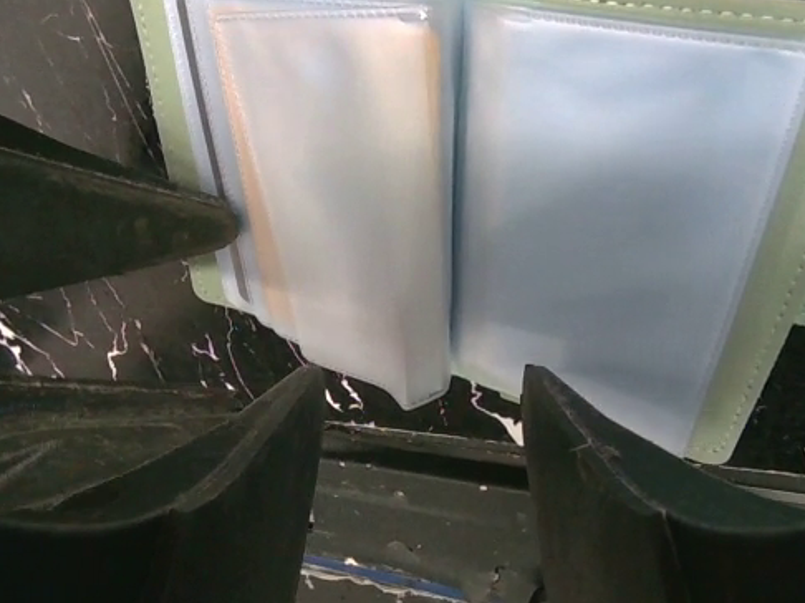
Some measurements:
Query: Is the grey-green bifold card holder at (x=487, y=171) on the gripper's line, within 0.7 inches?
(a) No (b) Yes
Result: (a)
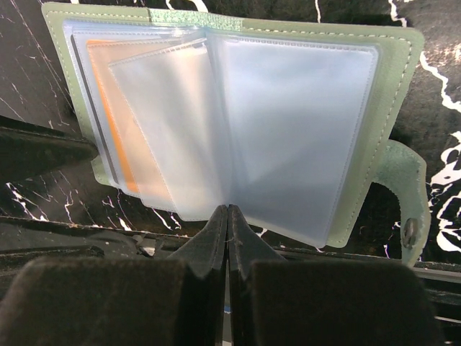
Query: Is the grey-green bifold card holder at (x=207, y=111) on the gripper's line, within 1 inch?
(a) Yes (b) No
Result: (b)
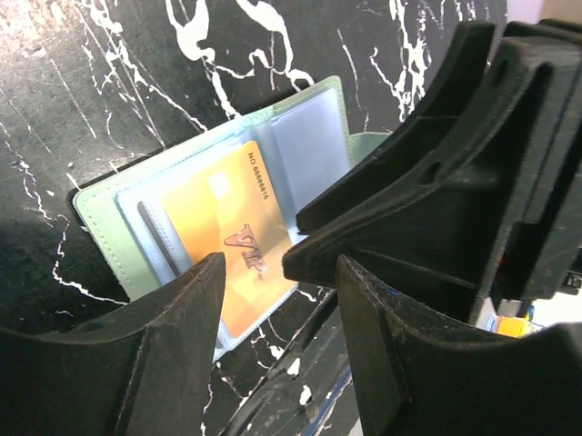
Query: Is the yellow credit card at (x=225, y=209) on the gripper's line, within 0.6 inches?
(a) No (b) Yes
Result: (a)
